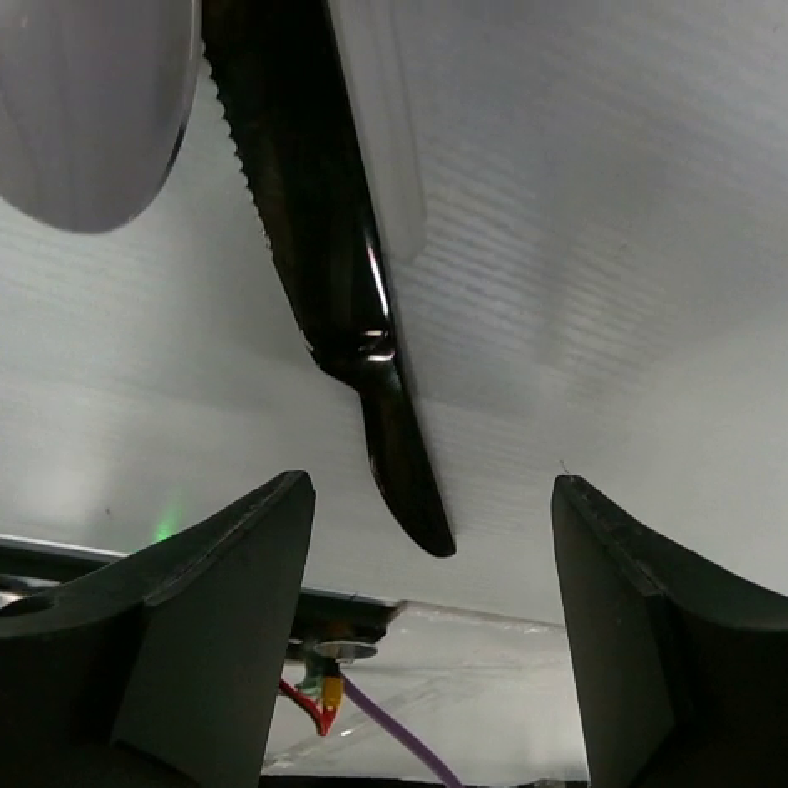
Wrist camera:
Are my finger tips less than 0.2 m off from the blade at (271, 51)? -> Yes
